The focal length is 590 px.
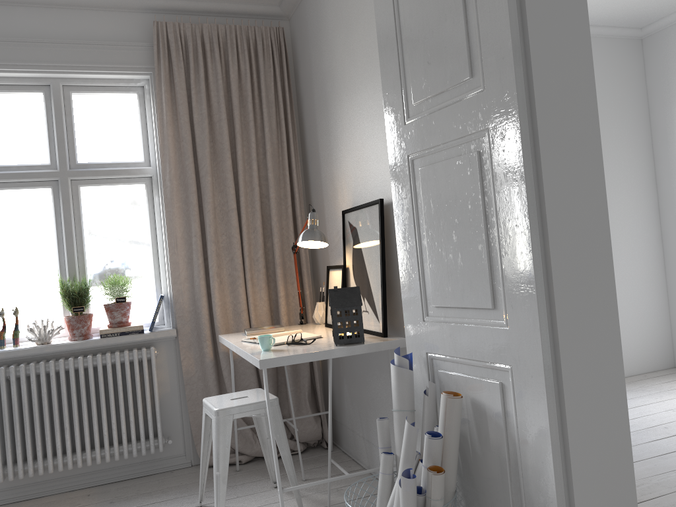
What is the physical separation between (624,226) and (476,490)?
3479 mm

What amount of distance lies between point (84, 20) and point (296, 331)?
2212mm

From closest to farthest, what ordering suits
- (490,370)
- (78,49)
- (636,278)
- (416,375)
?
(490,370), (416,375), (78,49), (636,278)

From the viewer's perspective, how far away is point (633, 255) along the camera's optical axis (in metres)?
4.73

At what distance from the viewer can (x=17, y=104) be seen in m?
3.38

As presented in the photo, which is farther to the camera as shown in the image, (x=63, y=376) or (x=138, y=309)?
(x=138, y=309)

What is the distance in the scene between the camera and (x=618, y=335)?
68.2 inches

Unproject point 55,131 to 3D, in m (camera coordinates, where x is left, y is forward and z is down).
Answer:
(1.64, 3.40, -0.69)

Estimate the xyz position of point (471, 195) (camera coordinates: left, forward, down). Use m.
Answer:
(-0.42, 1.85, -0.18)

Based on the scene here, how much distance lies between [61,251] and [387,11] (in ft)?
7.70

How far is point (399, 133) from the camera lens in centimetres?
216

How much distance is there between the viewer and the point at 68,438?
317 cm

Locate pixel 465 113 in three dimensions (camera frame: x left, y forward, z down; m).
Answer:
(-0.40, 1.85, -0.43)

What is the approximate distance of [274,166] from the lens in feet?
11.9

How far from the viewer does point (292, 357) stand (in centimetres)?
232

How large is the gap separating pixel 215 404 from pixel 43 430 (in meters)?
1.23

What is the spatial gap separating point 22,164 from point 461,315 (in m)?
2.74

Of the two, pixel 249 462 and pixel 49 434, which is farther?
pixel 249 462

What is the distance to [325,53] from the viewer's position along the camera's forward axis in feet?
10.6

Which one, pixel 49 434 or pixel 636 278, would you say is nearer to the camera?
pixel 49 434

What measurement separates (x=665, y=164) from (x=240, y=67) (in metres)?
3.48

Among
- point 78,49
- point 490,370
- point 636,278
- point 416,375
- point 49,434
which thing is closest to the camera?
point 490,370

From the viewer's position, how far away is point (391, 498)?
1.95 metres
